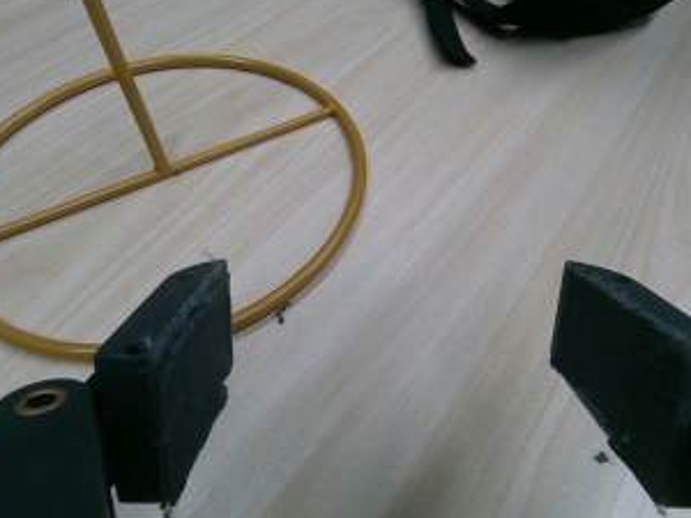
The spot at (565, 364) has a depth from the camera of 9.6 cm.
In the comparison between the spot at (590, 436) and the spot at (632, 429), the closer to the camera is the spot at (632, 429).
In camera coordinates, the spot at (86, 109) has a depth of 22.6 cm.
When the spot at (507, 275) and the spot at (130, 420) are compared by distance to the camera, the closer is the spot at (130, 420).
